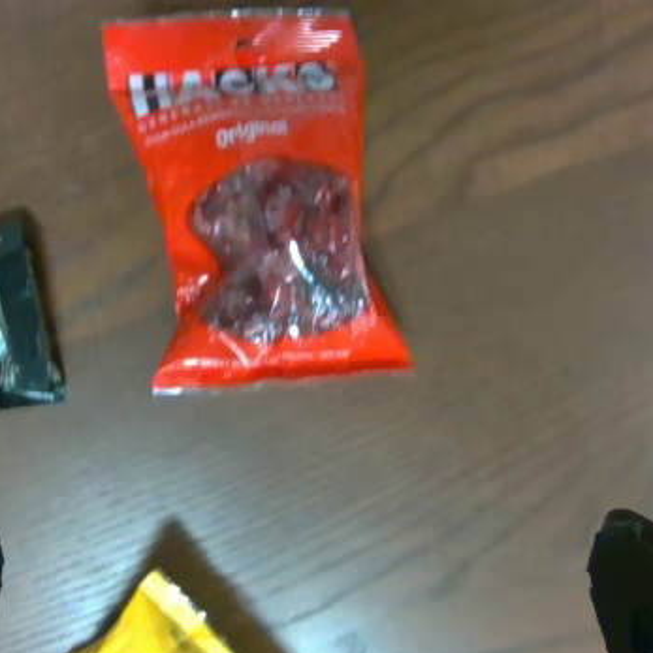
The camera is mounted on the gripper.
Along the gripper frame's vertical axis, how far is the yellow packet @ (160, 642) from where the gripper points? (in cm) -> It's 15.9 centimetres down in the gripper's frame.
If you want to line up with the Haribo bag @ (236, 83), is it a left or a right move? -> Should be left.
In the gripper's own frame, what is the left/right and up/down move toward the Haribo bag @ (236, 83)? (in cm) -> You'd move 2.5 centimetres left and 6.1 centimetres up.
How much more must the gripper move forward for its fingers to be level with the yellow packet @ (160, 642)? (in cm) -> Looks like 11.2 centimetres.
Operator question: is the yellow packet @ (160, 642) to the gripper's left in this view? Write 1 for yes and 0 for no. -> 1
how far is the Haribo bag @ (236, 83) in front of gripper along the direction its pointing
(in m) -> 0.205 metres more.
